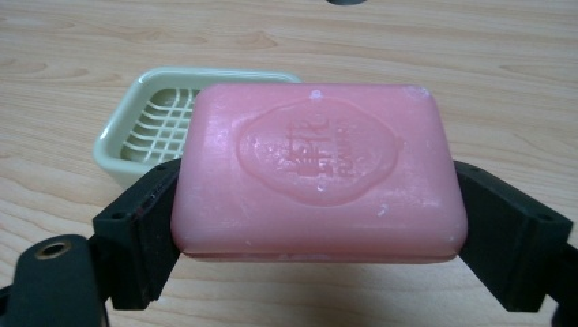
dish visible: Y
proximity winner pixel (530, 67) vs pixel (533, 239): pixel (533, 239)
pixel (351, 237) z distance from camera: 7 centimeters
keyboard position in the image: no keyboard in this image
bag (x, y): can't see any bag
